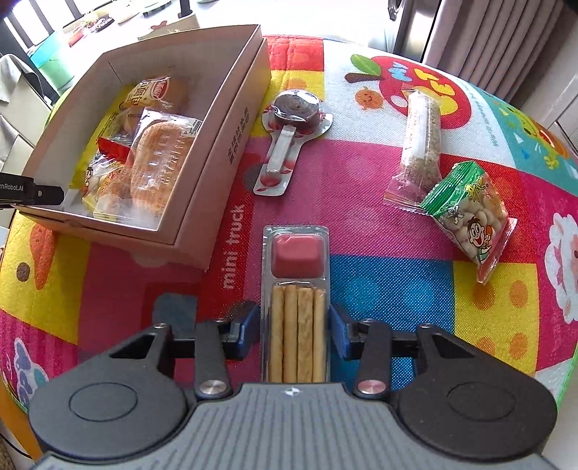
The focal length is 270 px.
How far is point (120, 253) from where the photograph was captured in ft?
0.619

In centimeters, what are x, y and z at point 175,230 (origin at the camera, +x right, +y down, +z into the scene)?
(-6.2, -0.7, 13.2)

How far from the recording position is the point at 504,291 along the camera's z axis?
16.5 centimetres

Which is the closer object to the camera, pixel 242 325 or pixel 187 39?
pixel 242 325

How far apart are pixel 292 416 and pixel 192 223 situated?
0.121 metres

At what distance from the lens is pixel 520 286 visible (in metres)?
0.164

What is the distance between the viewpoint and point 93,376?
4.9cm

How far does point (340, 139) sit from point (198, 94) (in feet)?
0.478

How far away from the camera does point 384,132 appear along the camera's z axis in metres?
0.211

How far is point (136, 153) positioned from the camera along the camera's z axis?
15.8cm

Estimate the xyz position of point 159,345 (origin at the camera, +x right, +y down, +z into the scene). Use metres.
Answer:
(-0.042, 0.032, 0.073)

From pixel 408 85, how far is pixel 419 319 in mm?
232

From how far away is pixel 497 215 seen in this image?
164mm

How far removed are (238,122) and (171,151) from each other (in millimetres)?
52

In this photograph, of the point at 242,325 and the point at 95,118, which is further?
the point at 95,118

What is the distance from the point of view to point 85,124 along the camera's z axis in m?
0.203

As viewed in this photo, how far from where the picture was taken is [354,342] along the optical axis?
91 millimetres

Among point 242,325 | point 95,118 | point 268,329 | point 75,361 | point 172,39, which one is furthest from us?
point 95,118

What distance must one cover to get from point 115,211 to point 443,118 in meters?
0.294

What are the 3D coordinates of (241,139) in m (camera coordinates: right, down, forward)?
(-0.039, -0.079, 0.192)

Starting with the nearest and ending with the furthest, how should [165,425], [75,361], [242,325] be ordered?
[165,425]
[242,325]
[75,361]

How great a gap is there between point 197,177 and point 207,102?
12.8cm
